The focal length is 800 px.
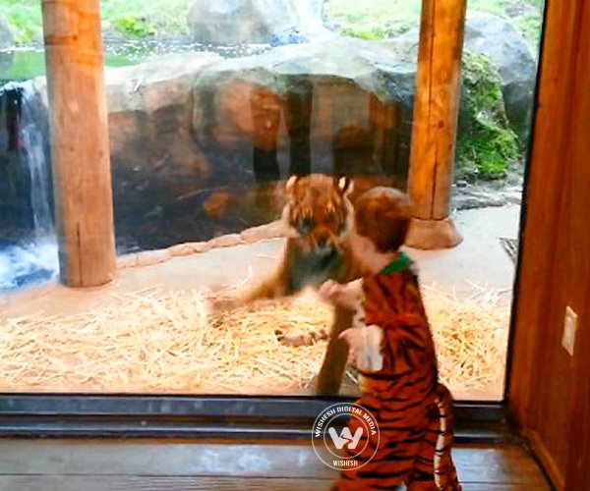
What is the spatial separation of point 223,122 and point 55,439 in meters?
1.29

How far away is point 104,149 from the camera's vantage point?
9.53 feet

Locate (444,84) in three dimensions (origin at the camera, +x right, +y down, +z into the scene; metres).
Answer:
(0.52, -0.56, 2.79)

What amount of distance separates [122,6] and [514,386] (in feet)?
5.37

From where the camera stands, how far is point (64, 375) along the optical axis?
2.32m

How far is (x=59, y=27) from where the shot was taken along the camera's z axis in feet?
8.82

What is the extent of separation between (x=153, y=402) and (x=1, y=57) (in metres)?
1.27

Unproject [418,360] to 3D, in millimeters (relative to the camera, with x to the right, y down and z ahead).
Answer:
(229, 215, 1484)

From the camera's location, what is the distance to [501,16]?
7.34 feet

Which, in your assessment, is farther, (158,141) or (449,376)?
(158,141)

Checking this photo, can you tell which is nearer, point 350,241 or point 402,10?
point 350,241

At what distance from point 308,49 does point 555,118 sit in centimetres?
99

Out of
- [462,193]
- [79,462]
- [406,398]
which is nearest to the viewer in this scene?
[406,398]

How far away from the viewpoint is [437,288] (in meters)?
2.63

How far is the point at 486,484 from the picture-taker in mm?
1813

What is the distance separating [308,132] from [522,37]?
84 cm

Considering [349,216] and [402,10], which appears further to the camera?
[402,10]

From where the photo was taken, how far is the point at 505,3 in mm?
2170

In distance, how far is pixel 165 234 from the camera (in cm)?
294

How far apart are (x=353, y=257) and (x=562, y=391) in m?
0.56

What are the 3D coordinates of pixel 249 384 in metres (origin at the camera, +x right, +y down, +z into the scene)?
(-0.13, 0.39, 2.24)

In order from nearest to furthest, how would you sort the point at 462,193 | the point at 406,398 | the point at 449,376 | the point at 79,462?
the point at 406,398 < the point at 79,462 < the point at 449,376 < the point at 462,193

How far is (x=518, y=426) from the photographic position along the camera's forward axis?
2021 millimetres
